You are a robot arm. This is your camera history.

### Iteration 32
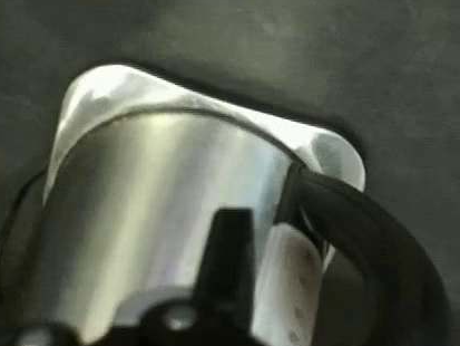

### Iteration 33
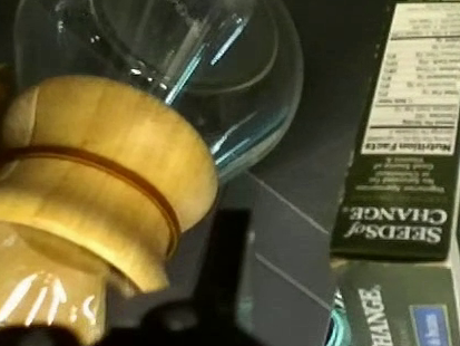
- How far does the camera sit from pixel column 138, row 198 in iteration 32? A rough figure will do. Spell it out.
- Thirty-nine centimetres

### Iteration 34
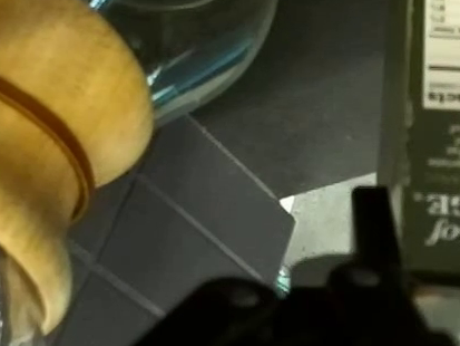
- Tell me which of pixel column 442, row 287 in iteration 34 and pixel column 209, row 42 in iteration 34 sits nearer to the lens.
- Pixel column 442, row 287 in iteration 34

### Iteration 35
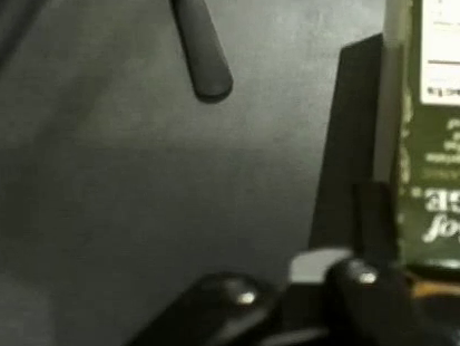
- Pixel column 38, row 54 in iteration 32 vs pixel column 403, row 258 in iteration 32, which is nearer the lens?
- Pixel column 403, row 258 in iteration 32
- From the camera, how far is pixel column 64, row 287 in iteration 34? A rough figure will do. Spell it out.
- Twenty-one centimetres
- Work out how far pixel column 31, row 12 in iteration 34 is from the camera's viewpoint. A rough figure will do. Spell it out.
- Twenty-two centimetres
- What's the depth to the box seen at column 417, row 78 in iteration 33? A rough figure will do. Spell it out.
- Twenty-six centimetres
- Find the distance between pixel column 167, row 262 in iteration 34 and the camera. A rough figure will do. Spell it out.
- Thirty-seven centimetres
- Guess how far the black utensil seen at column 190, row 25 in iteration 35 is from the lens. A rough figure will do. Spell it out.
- Thirty-three centimetres
